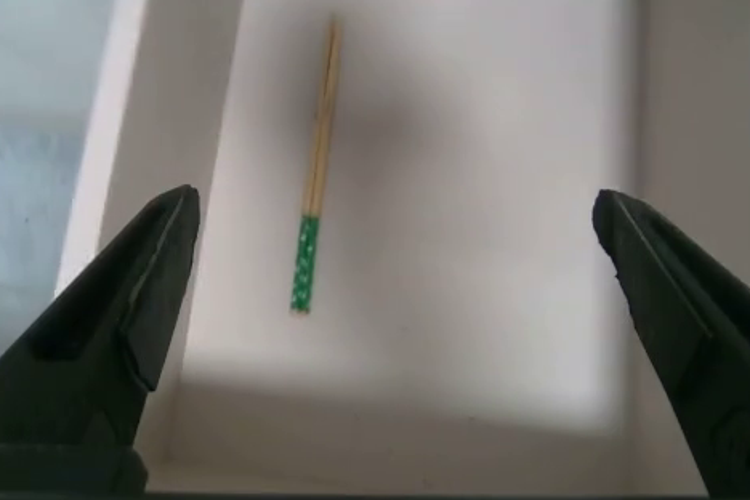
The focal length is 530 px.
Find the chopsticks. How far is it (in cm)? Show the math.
Location: (316, 170)
Edges: (298, 313), (336, 19)
Size in the image = √((336 - 298)² + (313 - 19)²) = 296 px
True size ≈ 22.5 cm
Depth = focal length × true size / size in the image = 530 × 22.5 / 296 = 40.3 cm
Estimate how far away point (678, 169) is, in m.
0.319
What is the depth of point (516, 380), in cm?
37.6
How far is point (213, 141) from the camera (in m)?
0.396
